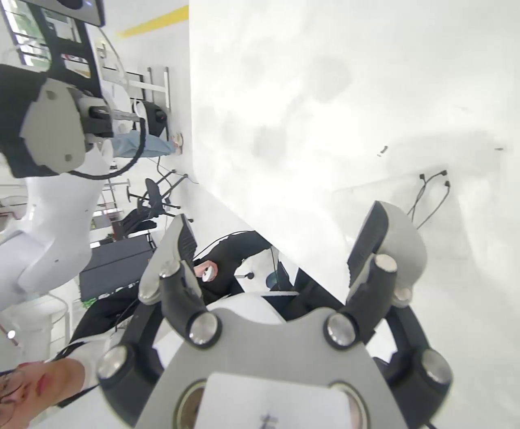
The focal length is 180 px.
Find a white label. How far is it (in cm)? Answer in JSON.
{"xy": [233, 401], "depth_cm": 4.7}
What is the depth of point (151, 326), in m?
0.069
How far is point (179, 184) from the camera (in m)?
2.773
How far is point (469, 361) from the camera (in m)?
0.169
